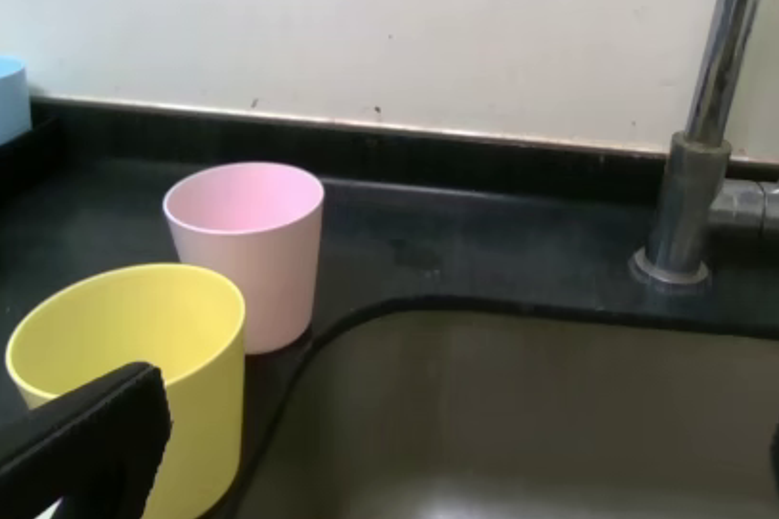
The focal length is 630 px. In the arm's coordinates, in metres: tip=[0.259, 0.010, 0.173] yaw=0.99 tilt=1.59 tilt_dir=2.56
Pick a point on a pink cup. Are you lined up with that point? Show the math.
Pink cup: pixel (245, 255)
Where the gripper would land, going straight down: below the image
Gap right in the image ≈ -0.105 m
Gap up in the image ≈ 0.174 m
Image right, in the arm's axes = (cos(yaw), sin(yaw)) = (cos(0.99), sin(0.99)) = (0.549, 0.836)
Image up, in the arm's axes = (-sin(yaw), cos(yaw)) = (-0.836, 0.549)
Move = gap right × image right + gap up × image up = -0.105 × (0.549, 0.836) + 0.174 × (-0.836, 0.549) = (-0.203, 0.008) m
Goal = tip + move = (0.259, 0.010) + (-0.203, 0.008) = (0.056, 0.018) m
Length of the move = √((-0.203)² + 0.008²) = 0.203 m
Lined up (within 0.02 m)? 0.203 ≥ 0.02, so no
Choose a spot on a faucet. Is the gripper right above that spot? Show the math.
Faucet: pixel (724, 90)
Where the gripper would land, going straight down: below the image
Gap right in the image ≈ 0.148 m
Gap up in the image ≈ 0.290 m
Image right, in the arm's axes = (cos(yaw), sin(yaw)) = (cos(0.99), sin(0.99)) = (0.549, 0.836)
Image up, in the arm's axes = (-sin(yaw), cos(yaw)) = (-0.836, 0.549)
Move = gap right × image right + gap up × image up = 0.148 × (0.549, 0.836) + 0.290 × (-0.836, 0.549) = (-0.161, 0.283) m
Goal = tip + move = (0.259, 0.010) + (-0.161, 0.283) = (0.098, 0.293) m
Length of the move = √((-0.161)² + 0.283²) = 0.326 m
Lined up (within 0.02 m)? 0.326 ≥ 0.02, so no
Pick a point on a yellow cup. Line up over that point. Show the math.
Yellow cup: pixel (205, 412)
Where the gripper would land, going straight down: below the image
Gap right in the image ≈ -0.091 m
Gap up in the image ≈ 0.088 m
Image right, in the arm's axes = (cos(yaw), sin(yaw)) = (cos(0.99), sin(0.99)) = (0.549, 0.836)
Image up, in the arm's axes = (-sin(yaw), cos(yaw)) = (-0.836, 0.549)
Move = gap right × image right + gap up × image up = -0.091 × (0.549, 0.836) + 0.088 × (-0.836, 0.549) = (-0.124, -0.028) m
Goal = tip + move = (0.259, 0.010) + (-0.124, -0.028) = (0.135, -0.018) m
Length of the move = √((-0.124)² + (-0.028)²) = 0.127 m
Lined up to begin with (within 0.02 m)? 0.127 ≥ 0.02, so no
